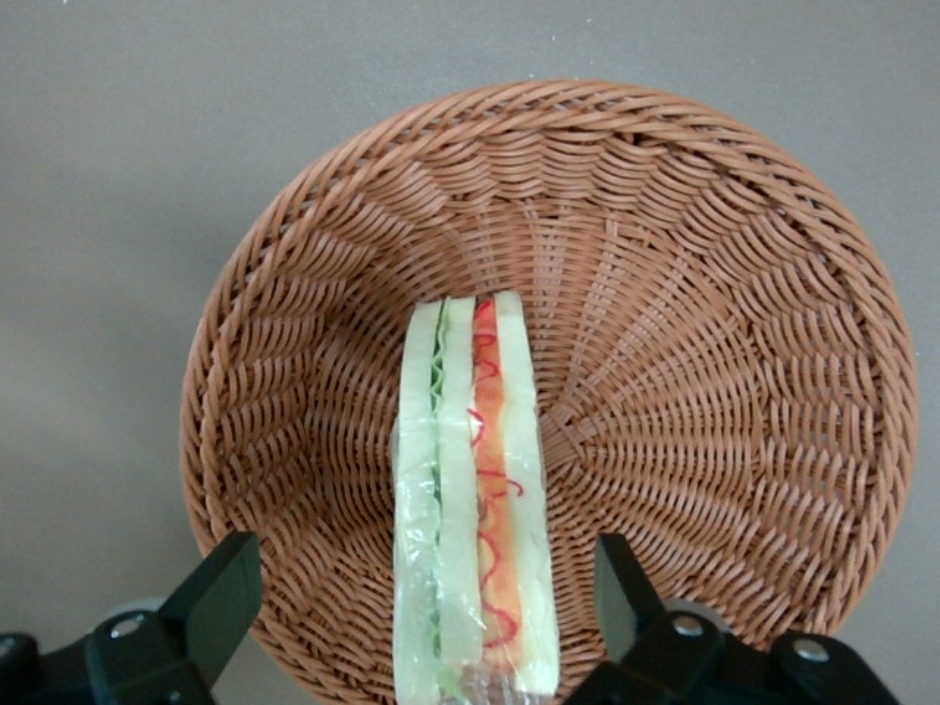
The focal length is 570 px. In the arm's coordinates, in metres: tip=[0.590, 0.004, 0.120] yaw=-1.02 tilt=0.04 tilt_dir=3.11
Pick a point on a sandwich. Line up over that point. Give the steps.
Sandwich: pixel (475, 498)
Where the gripper would land: (437, 512)
Gap right in the image ≈ 0.012 m
Gap up in the image ≈ 0.002 m
Image right, in the arm's axes = (cos(yaw), sin(yaw)) = (cos(-1.02), sin(-1.02)) = (0.523, -0.852)
Image up, in the arm's axes = (-sin(yaw), cos(yaw)) = (0.852, 0.523)
Move = gap right × image right + gap up × image up = 0.012 × (0.523, -0.852) + 0.002 × (0.852, 0.523) = (0.008, -0.009) m
New position = tip + move = (0.590, 0.004) + (0.008, -0.009) = (0.598, -0.005) m
Distance to move = √(0.008² + (-0.009)²) = 0.012 m
Lined up already (within 0.02 m)? 0.012 < 0.02, so yes
